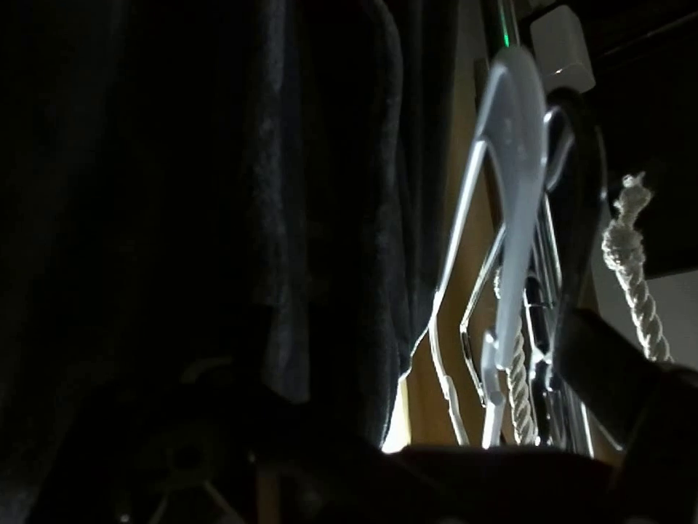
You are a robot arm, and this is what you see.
The spot at (x=74, y=178) appears at a camera distance of 16.0 cm.
In the depth comparison of the spot at (x=673, y=196) and the spot at (x=446, y=156), the closer one is the spot at (x=446, y=156).
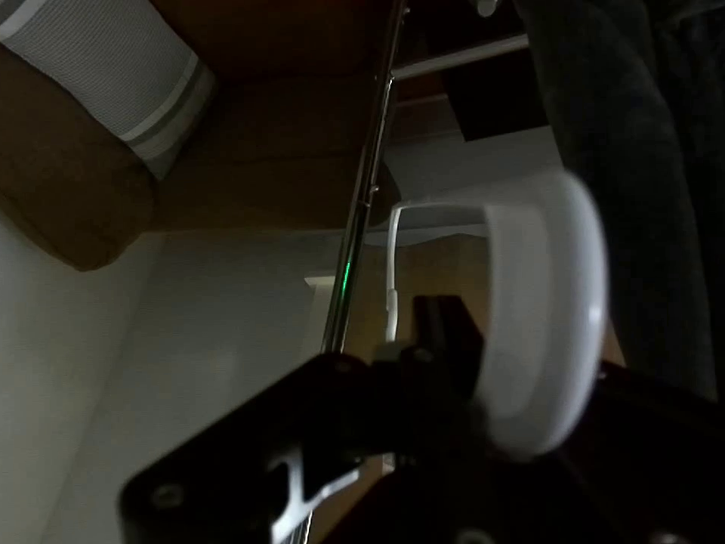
The spot at (x=429, y=173) appears at a camera distance of 161.1 cm.
In the depth comparison of the spot at (x=66, y=76) and the spot at (x=97, y=397), the closer one is the spot at (x=66, y=76).
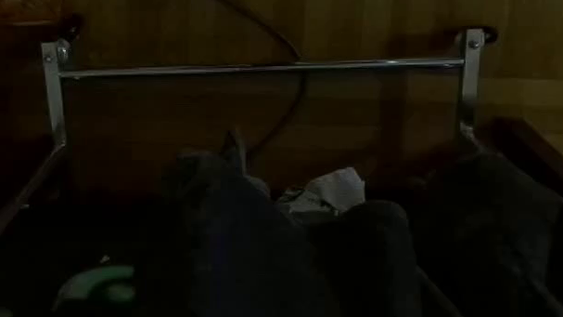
The spot at (x=317, y=84) appears at a camera distance of 133.5 cm.
In the depth comparison of the robe seen at (x=273, y=256) and the spot at (x=198, y=302), the closer one is the spot at (x=198, y=302).
